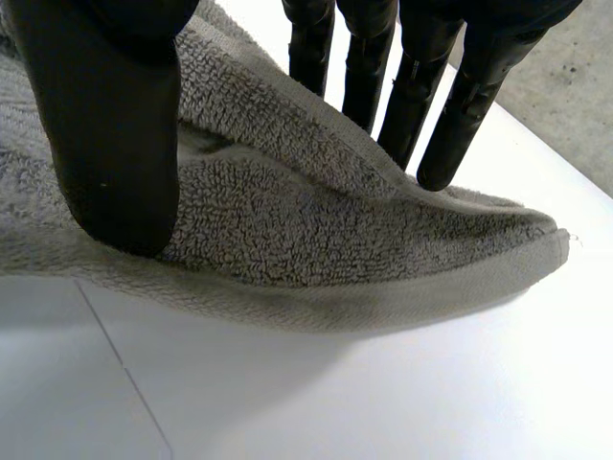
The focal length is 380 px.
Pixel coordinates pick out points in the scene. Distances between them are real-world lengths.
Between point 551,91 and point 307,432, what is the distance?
500mm

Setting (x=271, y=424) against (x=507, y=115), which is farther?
(x=507, y=115)

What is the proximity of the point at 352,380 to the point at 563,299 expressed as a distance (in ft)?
0.68

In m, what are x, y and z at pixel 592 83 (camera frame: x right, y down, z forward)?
(0.337, -0.167, 0.436)

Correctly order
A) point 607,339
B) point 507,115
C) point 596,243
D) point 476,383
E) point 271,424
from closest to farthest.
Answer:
point 271,424, point 476,383, point 607,339, point 596,243, point 507,115

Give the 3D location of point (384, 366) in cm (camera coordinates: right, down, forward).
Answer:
(4.1, 7.1, 19.1)

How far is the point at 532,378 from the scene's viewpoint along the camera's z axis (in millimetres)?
227

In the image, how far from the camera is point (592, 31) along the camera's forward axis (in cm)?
42.4

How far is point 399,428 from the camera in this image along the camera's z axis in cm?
17.6

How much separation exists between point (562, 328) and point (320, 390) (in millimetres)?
200

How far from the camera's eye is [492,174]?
0.37 metres

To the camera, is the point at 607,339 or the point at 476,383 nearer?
the point at 476,383

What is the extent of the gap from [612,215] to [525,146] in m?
0.12

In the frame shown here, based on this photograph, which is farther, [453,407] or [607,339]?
[607,339]

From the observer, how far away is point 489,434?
19.3 cm

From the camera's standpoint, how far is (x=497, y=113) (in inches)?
18.37

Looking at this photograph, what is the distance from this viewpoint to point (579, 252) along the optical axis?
339mm

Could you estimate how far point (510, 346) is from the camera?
0.23 metres

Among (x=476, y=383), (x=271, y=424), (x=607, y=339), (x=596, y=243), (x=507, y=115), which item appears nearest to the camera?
(x=271, y=424)

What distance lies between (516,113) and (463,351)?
1.318 feet

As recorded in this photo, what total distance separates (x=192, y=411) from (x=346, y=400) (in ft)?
0.23

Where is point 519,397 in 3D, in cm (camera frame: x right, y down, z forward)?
(12.4, 9.7, 21.4)

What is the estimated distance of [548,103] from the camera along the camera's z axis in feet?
1.54
